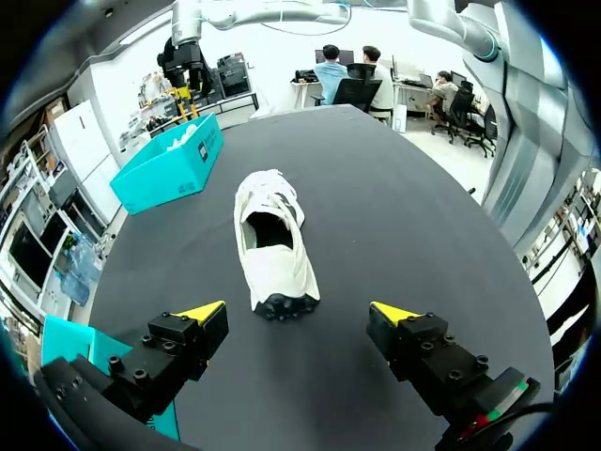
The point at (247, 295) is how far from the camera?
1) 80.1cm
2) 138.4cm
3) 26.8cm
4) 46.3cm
3)

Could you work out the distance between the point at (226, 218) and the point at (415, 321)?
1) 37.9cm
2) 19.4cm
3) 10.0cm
1)

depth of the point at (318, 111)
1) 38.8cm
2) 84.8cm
2)

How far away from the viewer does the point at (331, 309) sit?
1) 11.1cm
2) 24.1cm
2)

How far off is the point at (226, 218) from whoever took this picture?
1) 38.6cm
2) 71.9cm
1)

